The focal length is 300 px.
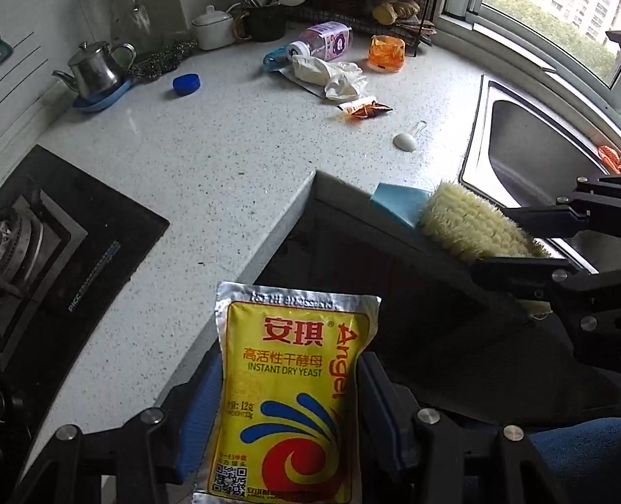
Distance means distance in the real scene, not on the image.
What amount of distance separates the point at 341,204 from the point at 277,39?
16.15 inches

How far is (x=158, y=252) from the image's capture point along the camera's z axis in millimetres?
269

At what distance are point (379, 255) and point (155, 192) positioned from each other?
29.6 cm

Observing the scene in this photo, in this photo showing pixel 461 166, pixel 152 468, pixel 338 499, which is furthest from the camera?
pixel 461 166

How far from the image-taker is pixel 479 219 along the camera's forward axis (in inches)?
5.13

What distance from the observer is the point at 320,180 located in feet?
1.082

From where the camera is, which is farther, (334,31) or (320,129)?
(334,31)

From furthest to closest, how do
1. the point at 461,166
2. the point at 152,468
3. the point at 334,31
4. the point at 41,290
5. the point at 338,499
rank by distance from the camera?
1. the point at 334,31
2. the point at 461,166
3. the point at 41,290
4. the point at 338,499
5. the point at 152,468

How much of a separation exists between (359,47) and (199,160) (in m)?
0.405

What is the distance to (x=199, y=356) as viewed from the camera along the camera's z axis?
0.253 meters

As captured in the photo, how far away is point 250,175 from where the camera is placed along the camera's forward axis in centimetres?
31.6

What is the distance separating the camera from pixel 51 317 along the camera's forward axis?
22.3cm

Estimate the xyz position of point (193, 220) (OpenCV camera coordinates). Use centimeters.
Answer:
(-11.6, -3.3, 28.7)

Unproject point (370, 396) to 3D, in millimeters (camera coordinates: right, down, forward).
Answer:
(20, 45, 86)

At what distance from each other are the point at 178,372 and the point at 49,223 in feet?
0.841

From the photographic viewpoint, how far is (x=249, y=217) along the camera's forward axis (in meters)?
0.290

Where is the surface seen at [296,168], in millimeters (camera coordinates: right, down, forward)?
(-15, -92, 322)

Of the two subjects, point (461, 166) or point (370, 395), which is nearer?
point (370, 395)

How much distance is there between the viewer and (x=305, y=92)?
1.299ft

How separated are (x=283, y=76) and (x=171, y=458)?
488 millimetres

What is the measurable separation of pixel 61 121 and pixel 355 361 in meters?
0.644

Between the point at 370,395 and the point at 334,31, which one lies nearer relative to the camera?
the point at 370,395

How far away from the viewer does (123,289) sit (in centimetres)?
25.0
